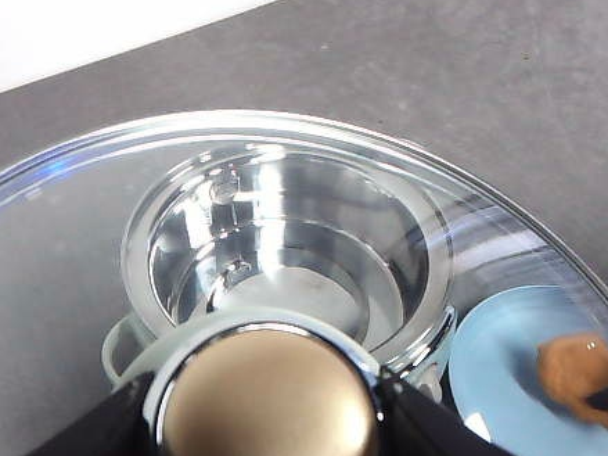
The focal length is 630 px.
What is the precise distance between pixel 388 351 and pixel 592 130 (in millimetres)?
461

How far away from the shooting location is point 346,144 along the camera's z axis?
7.85 inches

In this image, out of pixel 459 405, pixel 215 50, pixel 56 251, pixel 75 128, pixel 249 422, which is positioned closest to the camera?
pixel 249 422

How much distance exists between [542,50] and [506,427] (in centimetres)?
52.7

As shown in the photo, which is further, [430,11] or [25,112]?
[430,11]

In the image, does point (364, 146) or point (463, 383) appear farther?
point (463, 383)

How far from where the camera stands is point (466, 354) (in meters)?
0.53

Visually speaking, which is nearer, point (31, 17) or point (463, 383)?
point (463, 383)

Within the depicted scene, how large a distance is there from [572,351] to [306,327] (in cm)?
43.1

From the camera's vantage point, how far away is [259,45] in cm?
83.9

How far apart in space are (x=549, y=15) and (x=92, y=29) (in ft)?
1.97

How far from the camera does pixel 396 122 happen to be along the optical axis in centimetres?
74.2

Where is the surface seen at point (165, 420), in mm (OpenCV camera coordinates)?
(-24, 33, 105)

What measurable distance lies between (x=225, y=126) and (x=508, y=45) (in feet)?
2.41

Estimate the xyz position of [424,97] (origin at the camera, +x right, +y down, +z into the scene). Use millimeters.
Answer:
(143, -155, 772)

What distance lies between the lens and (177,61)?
0.81 meters

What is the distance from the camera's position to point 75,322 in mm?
560

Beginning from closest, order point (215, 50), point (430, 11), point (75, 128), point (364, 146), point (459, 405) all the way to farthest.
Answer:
point (364, 146) → point (459, 405) → point (75, 128) → point (215, 50) → point (430, 11)

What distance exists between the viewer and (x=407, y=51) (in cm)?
83.1

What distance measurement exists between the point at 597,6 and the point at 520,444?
0.67m

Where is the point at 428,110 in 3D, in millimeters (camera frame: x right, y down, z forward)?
(145, -137, 757)

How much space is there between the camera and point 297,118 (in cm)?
19.7

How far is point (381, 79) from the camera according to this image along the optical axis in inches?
31.25
